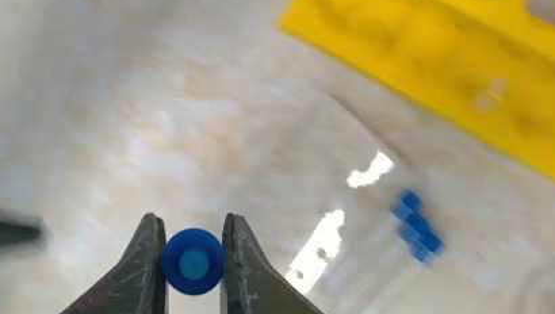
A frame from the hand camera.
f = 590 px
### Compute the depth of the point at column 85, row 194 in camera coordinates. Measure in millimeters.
417 millimetres

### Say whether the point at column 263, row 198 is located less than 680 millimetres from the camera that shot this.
yes

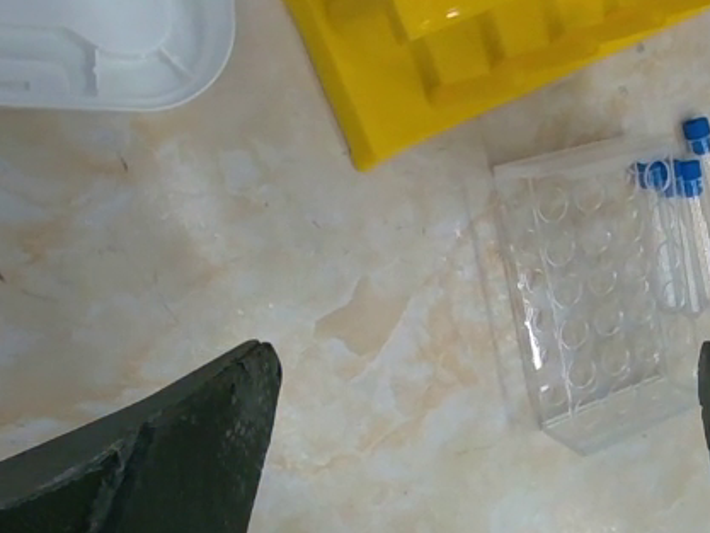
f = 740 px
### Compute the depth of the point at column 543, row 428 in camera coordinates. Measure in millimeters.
348 millimetres

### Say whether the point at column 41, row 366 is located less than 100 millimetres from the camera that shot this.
no

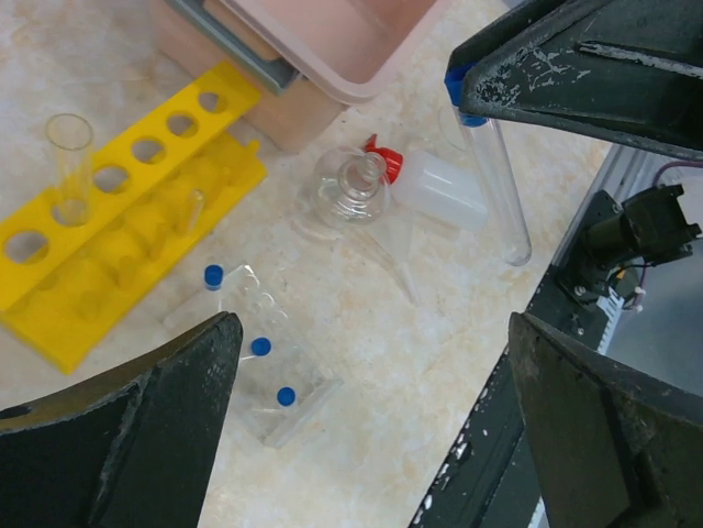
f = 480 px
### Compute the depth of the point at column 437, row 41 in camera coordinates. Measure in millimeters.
627 millimetres

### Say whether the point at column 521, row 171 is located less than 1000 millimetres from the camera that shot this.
yes

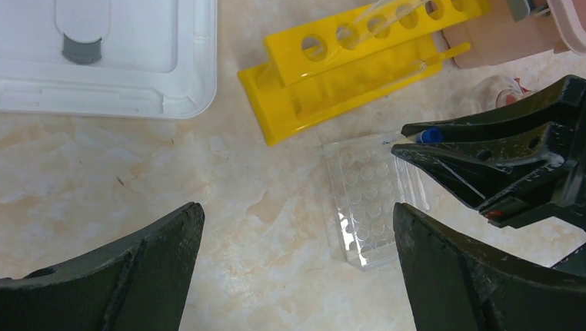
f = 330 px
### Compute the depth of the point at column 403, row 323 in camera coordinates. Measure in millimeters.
381 millimetres

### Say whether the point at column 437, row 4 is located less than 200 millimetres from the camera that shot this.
no

